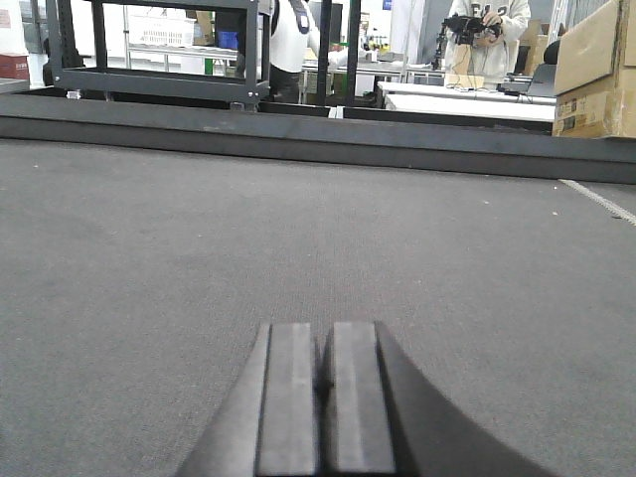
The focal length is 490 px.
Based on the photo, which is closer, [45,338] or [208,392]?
[208,392]

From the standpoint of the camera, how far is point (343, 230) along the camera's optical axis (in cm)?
60.9

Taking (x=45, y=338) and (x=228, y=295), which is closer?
(x=45, y=338)

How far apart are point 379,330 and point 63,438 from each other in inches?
9.88

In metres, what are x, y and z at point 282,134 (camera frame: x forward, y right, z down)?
(0.901, -0.063, -0.161)

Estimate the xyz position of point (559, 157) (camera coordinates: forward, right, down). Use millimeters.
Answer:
(888, 434, -117)

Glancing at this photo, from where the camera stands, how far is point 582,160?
888mm

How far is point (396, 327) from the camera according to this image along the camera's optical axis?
0.412m

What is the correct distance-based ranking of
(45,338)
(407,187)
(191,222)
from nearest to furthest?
(45,338), (191,222), (407,187)

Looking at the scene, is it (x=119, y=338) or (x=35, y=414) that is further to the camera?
(x=119, y=338)

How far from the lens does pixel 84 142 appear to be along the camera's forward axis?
93.5 cm

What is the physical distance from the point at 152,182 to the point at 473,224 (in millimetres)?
465

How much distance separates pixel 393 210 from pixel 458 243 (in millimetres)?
127

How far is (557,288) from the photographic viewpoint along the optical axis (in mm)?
495

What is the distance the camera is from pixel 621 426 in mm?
315

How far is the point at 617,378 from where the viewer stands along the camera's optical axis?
0.362 m

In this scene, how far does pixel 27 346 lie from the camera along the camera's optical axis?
35.6cm

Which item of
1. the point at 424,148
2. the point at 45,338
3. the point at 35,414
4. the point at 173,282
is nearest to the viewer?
the point at 35,414

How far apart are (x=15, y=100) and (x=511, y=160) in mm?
924

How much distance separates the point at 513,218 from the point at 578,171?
30.1 centimetres

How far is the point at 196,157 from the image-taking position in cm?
89.6

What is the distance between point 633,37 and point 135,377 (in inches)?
34.77

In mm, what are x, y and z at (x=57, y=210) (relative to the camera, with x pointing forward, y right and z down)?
(610, -318, -15)
